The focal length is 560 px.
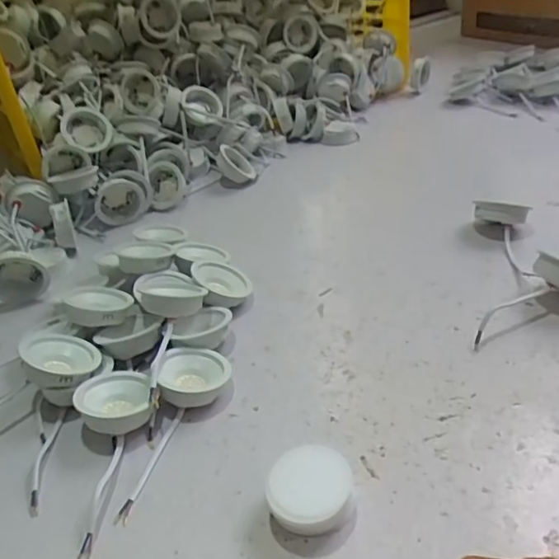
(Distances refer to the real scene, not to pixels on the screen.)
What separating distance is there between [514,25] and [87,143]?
111.2cm

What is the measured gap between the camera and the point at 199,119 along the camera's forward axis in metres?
0.946

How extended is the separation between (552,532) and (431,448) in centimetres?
10.0

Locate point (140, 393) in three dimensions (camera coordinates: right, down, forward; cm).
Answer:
(-12.7, 10.4, 51.4)

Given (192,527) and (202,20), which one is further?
(202,20)

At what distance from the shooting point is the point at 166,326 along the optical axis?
0.565m

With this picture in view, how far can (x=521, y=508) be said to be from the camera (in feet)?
1.315

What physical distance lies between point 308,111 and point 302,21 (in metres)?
0.292

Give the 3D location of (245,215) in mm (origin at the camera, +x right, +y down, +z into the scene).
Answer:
(-49, -91, 801)

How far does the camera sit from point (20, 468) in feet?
1.557

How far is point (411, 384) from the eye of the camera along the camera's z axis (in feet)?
1.672

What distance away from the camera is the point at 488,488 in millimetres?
415

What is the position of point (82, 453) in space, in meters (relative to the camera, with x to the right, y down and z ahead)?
(-0.170, 0.150, 0.483)

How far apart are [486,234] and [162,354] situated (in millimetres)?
428

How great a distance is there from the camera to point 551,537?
0.382 meters

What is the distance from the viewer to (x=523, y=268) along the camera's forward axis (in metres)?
0.628

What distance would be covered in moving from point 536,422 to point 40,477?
1.343ft

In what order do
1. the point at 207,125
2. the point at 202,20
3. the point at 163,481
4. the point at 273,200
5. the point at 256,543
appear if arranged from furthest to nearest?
the point at 202,20 → the point at 207,125 → the point at 273,200 → the point at 163,481 → the point at 256,543

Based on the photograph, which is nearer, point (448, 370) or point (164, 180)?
point (448, 370)

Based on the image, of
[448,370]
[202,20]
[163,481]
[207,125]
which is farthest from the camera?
[202,20]

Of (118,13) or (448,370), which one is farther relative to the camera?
(118,13)

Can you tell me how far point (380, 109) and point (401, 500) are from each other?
871 mm

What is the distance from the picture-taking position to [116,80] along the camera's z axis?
980 mm
